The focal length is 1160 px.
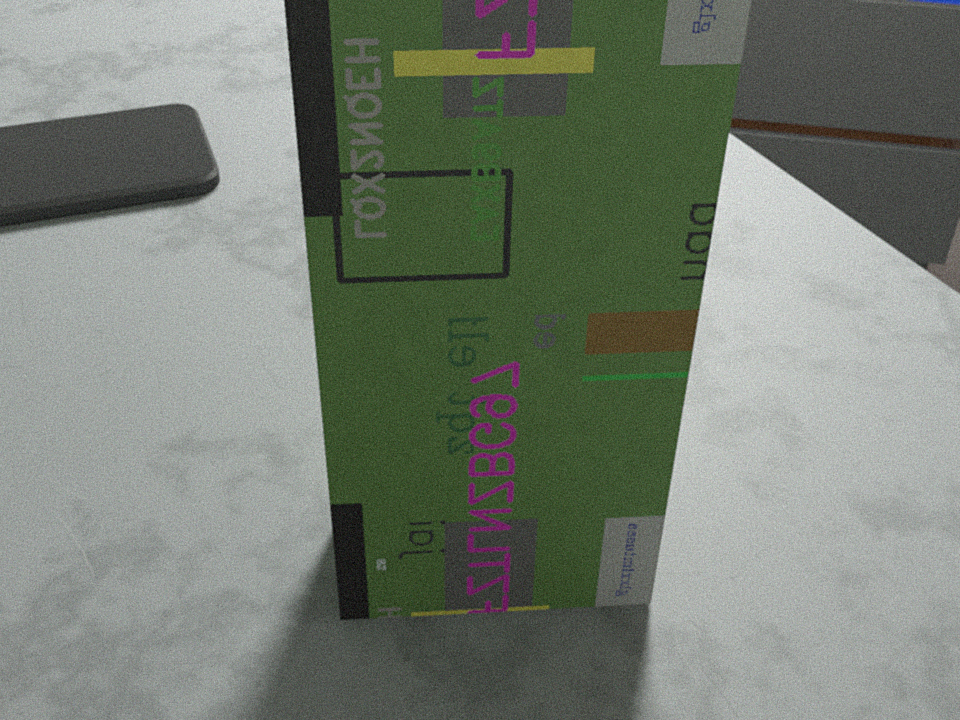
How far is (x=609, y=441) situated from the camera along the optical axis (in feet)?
0.890

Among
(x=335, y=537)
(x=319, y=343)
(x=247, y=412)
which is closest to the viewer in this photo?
(x=319, y=343)

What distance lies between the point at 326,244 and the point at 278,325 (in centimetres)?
17.8

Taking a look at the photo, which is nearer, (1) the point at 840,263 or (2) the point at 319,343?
(2) the point at 319,343

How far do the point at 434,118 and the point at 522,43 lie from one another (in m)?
0.021

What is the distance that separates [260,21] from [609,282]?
0.430m

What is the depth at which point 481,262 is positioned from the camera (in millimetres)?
237

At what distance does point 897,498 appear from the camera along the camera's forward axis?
1.126 feet

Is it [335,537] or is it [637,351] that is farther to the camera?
[335,537]

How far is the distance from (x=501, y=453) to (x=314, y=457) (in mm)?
99

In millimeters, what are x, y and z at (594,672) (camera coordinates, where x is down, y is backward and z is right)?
(79, -293, 29)

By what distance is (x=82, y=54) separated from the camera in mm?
578

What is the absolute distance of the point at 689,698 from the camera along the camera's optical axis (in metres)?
0.287

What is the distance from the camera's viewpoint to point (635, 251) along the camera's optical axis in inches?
9.38

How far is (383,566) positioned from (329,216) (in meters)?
0.103

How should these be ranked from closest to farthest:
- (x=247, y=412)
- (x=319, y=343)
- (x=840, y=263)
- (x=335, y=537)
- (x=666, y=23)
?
(x=666, y=23)
(x=319, y=343)
(x=335, y=537)
(x=247, y=412)
(x=840, y=263)

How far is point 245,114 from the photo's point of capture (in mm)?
530

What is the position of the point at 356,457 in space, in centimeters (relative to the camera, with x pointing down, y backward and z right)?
(2.3, -26.8, -2.9)

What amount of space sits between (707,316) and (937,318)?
83 millimetres

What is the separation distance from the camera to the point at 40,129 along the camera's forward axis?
1.633 ft

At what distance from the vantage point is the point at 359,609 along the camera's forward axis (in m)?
0.301

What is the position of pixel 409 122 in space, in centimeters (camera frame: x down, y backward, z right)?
(-4.4, -21.6, -1.3)
